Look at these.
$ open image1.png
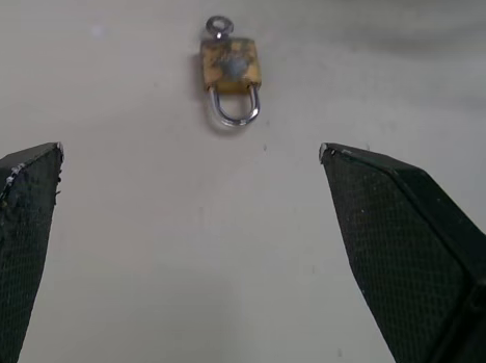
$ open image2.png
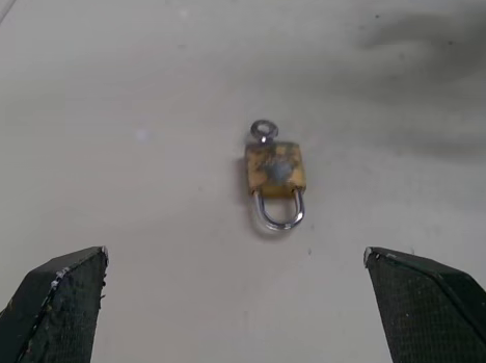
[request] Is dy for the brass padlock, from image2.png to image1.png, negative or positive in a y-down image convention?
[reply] negative
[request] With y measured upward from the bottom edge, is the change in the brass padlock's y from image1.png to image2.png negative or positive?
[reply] negative
